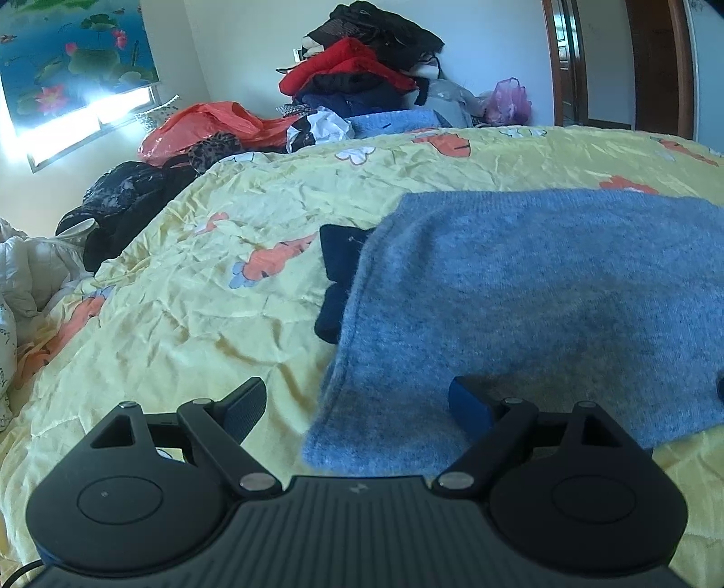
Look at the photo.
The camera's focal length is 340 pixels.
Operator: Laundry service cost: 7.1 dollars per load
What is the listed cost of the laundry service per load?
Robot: The listed cost is 7.1 dollars per load.
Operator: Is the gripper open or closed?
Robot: The gripper looks open, with its two black parts set apart.
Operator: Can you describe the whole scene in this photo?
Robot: A blue-grey knitted piece of fabric lies on a bed with a yellow patterned cover, with black gripper parts in front of it. Piles of clothes and bags sit at the far side of the bed. A picture with pink flowers hangs on the wall at the left, and a doorway is visible at the back right.
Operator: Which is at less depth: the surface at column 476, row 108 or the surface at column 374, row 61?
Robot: the surface at column 374, row 61
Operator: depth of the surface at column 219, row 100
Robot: about 232.7 centimeters
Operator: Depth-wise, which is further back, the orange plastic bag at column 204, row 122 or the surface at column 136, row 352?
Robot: the orange plastic bag at column 204, row 122
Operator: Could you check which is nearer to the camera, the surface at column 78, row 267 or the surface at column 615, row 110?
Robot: the surface at column 78, row 267
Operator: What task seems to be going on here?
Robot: It looks like cloth or clothing is being handled on a bed, perhaps to fold it.
